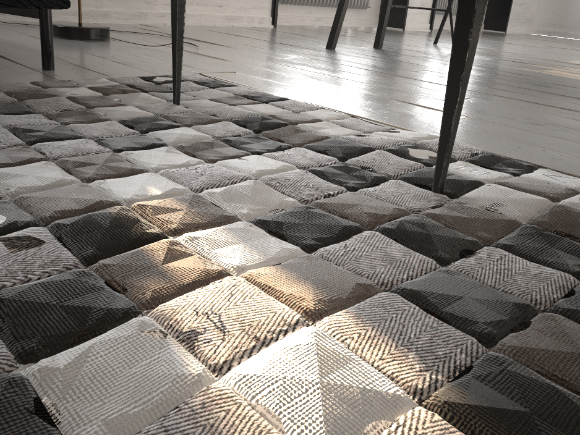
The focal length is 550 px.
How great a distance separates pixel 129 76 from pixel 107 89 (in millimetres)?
325

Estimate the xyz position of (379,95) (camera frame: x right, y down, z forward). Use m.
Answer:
(0.28, -0.38, 1.69)

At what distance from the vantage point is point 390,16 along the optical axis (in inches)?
216

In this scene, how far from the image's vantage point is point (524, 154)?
3.75 feet

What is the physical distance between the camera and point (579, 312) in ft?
1.70

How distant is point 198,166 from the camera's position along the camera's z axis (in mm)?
838

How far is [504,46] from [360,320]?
15.3ft

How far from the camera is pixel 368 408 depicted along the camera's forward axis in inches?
14.9

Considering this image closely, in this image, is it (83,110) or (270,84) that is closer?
(83,110)

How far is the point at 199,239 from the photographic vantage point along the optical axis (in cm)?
60

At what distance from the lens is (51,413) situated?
37cm

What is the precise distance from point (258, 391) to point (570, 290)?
1.18ft

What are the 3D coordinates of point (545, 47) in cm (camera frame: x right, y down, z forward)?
(224, -148, 472)

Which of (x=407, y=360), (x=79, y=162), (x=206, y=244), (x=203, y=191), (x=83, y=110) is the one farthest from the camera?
(x=83, y=110)

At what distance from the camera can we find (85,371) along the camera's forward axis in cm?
40

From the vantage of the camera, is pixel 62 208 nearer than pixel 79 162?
Yes

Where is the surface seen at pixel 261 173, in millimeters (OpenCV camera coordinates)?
(-42, -66, 814)

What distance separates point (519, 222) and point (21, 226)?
1.99 feet

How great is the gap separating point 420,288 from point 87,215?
37 cm

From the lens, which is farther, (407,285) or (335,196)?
(335,196)

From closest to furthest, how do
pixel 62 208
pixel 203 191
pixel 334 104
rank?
pixel 62 208 → pixel 203 191 → pixel 334 104

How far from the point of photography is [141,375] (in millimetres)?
396

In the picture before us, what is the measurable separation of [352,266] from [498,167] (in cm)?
52
